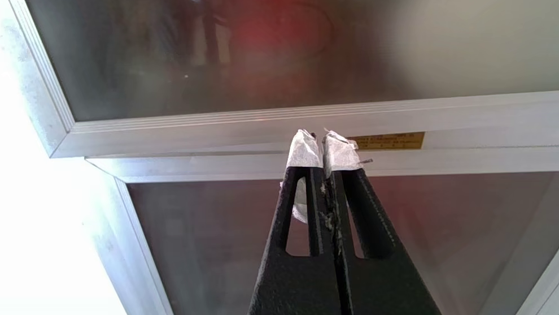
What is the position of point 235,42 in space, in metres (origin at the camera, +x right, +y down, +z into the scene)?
(-0.039, -0.100, 0.320)

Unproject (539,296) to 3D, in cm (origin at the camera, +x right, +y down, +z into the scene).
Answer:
(39.3, 20.9, 53.6)

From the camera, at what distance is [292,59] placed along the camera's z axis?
0.328 metres

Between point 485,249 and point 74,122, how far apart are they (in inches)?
19.88

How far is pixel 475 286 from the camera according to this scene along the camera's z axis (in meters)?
0.521

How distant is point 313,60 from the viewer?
1.076 ft

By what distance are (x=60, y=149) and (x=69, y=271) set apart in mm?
587

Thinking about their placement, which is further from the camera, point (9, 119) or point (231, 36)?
point (9, 119)

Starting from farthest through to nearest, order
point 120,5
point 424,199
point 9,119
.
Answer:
point 9,119 > point 424,199 > point 120,5

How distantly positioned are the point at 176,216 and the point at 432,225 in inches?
11.95

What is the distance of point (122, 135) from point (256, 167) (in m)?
0.132

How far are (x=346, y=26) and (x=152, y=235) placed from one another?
31.8 centimetres

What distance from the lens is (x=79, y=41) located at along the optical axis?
0.314 metres

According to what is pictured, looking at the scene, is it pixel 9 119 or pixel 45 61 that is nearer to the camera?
pixel 45 61

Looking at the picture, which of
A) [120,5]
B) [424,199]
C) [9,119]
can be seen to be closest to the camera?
[120,5]

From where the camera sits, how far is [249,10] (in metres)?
0.302

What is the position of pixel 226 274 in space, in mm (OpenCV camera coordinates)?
(-71, 153, 478)

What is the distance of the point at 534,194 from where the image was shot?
40.8cm

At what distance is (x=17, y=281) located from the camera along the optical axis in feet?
2.767

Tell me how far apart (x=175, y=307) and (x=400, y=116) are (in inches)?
16.14

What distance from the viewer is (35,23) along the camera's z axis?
0.302m

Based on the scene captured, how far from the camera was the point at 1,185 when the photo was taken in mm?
667

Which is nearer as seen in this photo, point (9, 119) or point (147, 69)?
point (147, 69)
